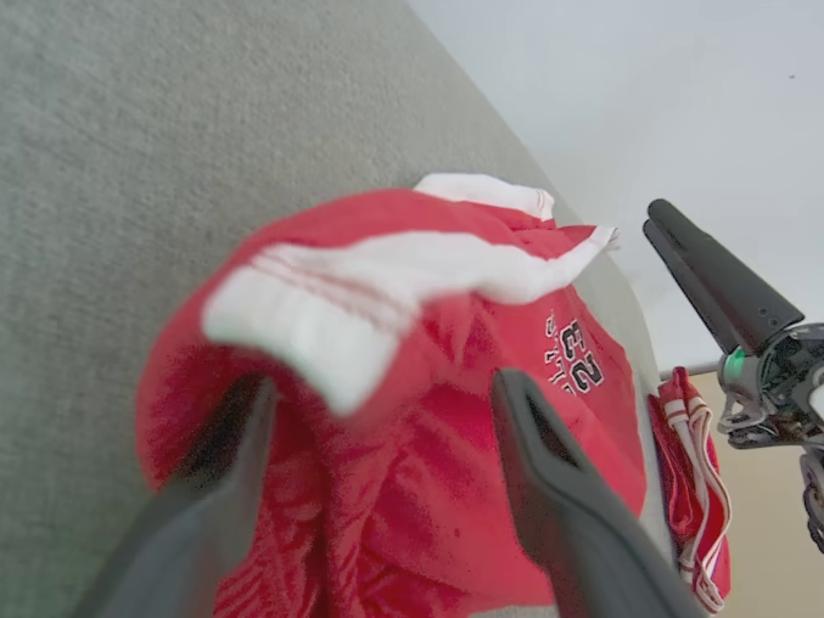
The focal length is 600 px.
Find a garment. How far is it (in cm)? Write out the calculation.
Pixel: (695, 495)
Edge pixels: (664, 496), (723, 486)
Size in the image = √((723 - 664)² + (496 - 486)²) = 60 px
Physical size ≈ 4.4 cm
Depth = focal length · physical size / size in the image = 600 · 4.4 / 60 = 44.0 cm
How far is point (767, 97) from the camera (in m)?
0.637
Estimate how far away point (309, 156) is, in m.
0.179
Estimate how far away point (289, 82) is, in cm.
18.3
